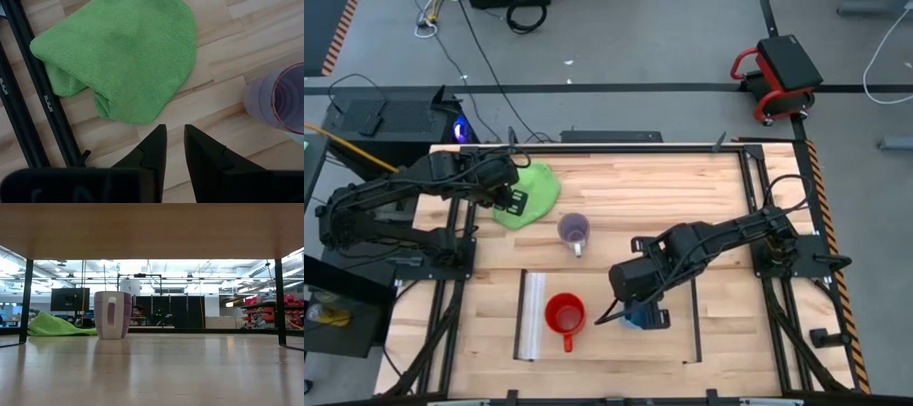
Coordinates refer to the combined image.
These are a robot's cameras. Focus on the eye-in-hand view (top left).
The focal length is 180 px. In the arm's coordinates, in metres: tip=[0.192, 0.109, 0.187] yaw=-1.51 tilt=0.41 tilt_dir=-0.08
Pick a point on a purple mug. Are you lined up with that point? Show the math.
Purple mug: at (298, 98)
Going straight down, the gripper lands at: (159, 121)
Gap right in the picture ≈ 0.201 m
Gap up in the picture ≈ 0.033 m
Picture right, in the arm's axes = (cos(yaw), sin(yaw)) = (cos(-1.51), sin(-1.51)) = (0.061, -0.998)
Picture up, in the arm's axes = (-sin(yaw), cos(yaw)) = (0.998, 0.061)
Move = gap right * picture right + gap up * picture up = 0.201 * (0.061, -0.998) + 0.033 * (0.998, 0.061) = (0.045, -0.199) m
Target = tip + move = (0.192, 0.109) + (0.045, -0.199) = (0.237, -0.090) m
Length of the move = sqrt(0.045^2 + (-0.199)^2) = 0.204 m
Lined up (within 0.02 m)? 0.204 >= 0.02, so no
